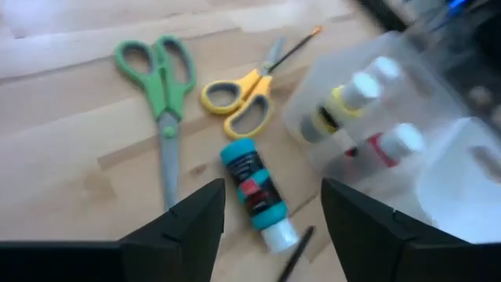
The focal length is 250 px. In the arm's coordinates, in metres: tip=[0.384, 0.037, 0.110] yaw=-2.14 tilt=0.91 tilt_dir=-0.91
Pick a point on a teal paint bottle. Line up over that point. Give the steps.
Teal paint bottle: pixel (254, 192)
Where the gripper would land: (204, 232)
Gap right in the image ≈ 0.034 m
Gap up in the image ≈ 0.032 m
Image right, in the arm's axes = (cos(yaw), sin(yaw)) = (cos(-2.14), sin(-2.14)) = (-0.539, -0.842)
Image up, in the arm's axes = (-sin(yaw), cos(yaw)) = (0.842, -0.539)
Move = gap right × image right + gap up × image up = 0.034 × (-0.539, -0.842) + 0.032 × (0.842, -0.539) = (0.009, -0.046) m
Target = tip + move = (0.384, 0.037) + (0.009, -0.046) = (0.393, -0.009) m
Distance to move = √(0.009² + (-0.046)²) = 0.047 m
Lined up to begin with (within 0.02 m)? 0.047 ≥ 0.02, so no
